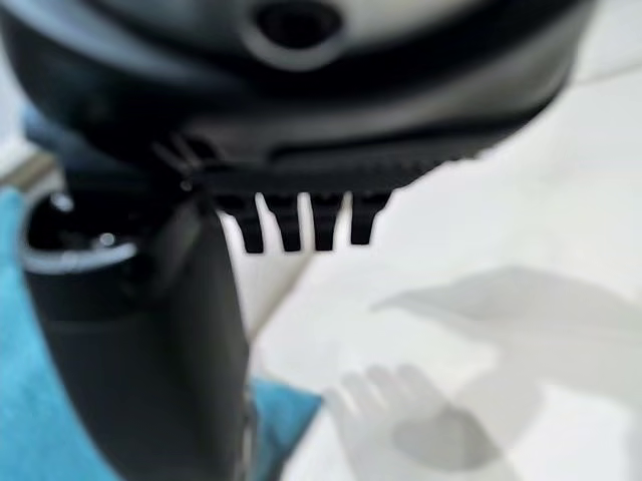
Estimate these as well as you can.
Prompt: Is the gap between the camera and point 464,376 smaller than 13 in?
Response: yes

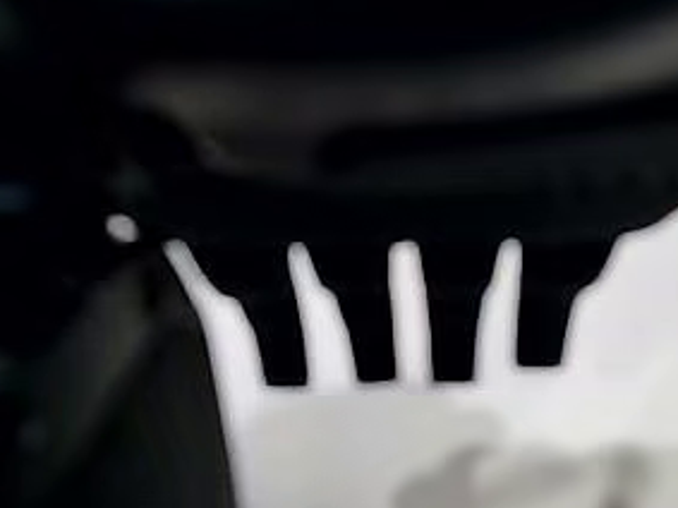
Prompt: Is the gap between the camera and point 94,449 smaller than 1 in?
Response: no

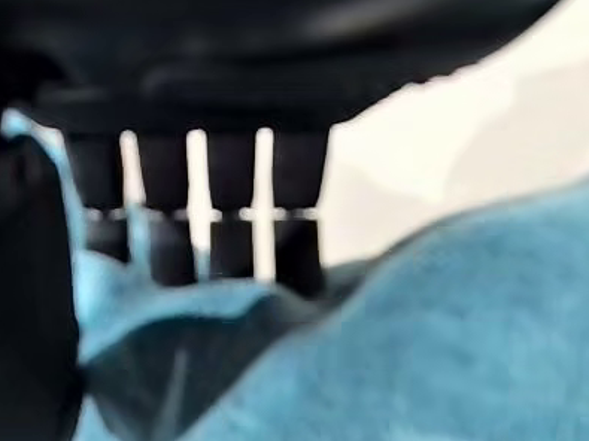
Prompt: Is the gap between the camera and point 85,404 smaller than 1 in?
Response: no

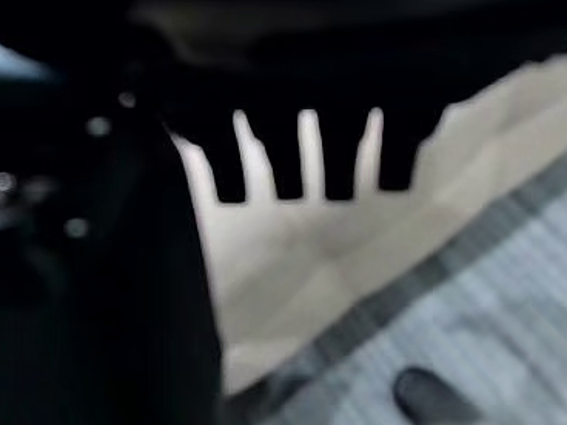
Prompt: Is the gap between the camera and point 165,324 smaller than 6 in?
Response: yes

